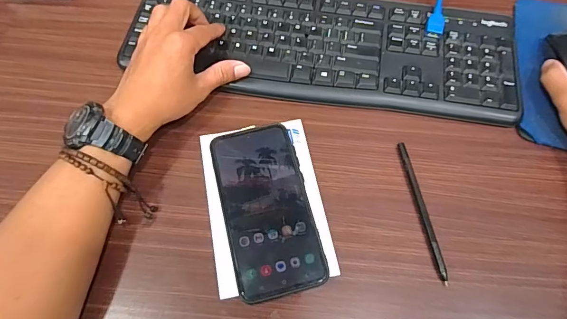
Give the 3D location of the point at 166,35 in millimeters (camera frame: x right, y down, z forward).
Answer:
(-110, -116, 353)

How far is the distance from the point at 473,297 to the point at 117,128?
34.4cm

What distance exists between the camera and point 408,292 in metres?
0.332

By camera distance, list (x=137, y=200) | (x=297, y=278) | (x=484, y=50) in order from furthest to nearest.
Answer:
(x=484, y=50) → (x=137, y=200) → (x=297, y=278)

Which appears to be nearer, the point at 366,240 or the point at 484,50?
the point at 366,240

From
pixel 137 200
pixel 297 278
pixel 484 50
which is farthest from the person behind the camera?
pixel 484 50

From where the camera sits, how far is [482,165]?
38.4 centimetres

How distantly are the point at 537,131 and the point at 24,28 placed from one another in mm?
601

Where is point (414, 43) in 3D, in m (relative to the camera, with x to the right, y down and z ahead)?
(0.148, -0.130, 0.425)

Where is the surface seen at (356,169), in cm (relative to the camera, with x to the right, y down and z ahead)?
(7.4, 1.0, 38.4)

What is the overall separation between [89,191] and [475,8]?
485 millimetres

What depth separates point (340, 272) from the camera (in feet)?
1.107

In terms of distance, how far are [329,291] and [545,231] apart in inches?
8.31

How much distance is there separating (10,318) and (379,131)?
349 mm

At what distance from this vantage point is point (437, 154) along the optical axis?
1.268ft

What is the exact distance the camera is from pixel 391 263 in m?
0.343

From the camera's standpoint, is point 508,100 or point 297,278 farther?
point 508,100

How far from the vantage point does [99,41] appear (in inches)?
17.93

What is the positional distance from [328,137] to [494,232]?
0.182 meters

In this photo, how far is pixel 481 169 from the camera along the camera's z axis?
1.253ft

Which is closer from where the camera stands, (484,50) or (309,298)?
(309,298)

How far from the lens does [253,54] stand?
41.9 centimetres

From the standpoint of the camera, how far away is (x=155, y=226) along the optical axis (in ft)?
1.166
